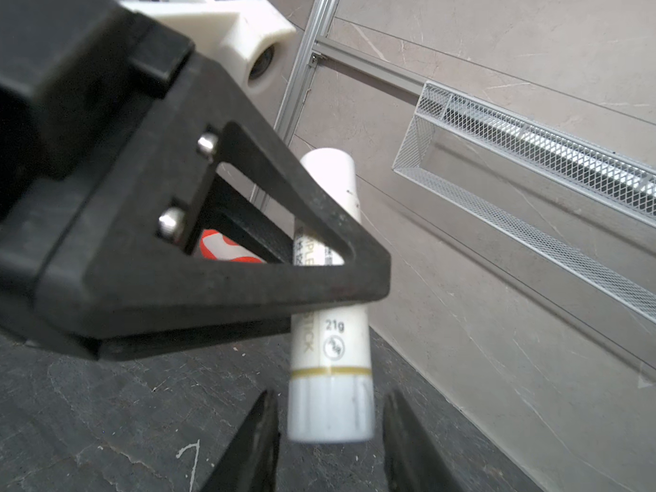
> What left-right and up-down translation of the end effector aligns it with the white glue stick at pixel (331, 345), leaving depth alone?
1 mm to the right and 18 mm up
